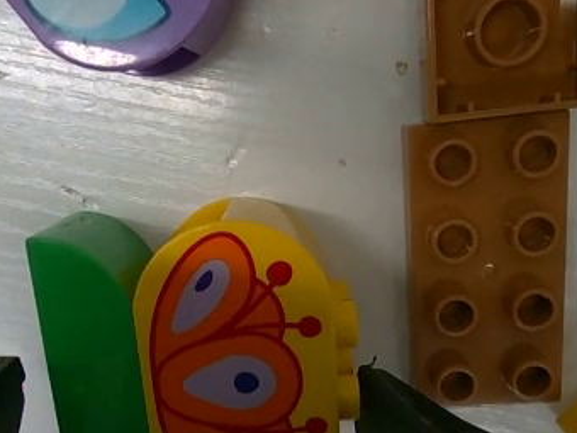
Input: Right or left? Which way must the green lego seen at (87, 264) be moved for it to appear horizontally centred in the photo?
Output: right
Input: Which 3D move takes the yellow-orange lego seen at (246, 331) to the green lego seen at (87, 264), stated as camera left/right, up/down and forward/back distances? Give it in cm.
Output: left 3.0 cm, up 1.3 cm, forward 0.5 cm
